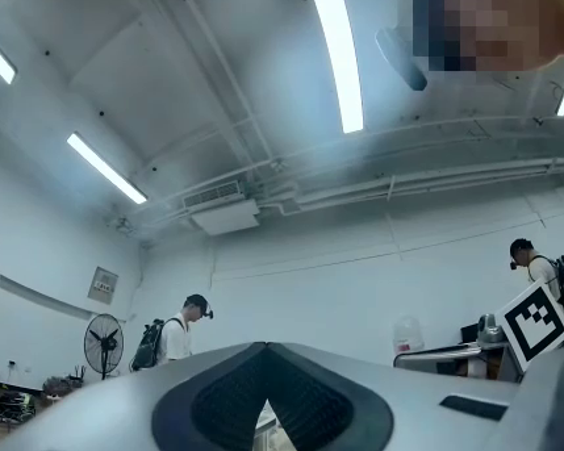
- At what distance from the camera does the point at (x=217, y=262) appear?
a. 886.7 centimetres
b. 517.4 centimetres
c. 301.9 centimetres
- c. 301.9 centimetres
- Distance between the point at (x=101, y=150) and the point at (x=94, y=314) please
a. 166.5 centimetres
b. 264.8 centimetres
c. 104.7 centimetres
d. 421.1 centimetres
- b. 264.8 centimetres
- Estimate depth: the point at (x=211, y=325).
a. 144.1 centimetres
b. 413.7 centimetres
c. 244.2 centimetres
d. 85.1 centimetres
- c. 244.2 centimetres
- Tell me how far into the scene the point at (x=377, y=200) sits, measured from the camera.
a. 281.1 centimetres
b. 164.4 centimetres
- a. 281.1 centimetres
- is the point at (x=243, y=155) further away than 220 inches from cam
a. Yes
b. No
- b. No
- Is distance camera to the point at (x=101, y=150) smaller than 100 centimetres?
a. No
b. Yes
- a. No
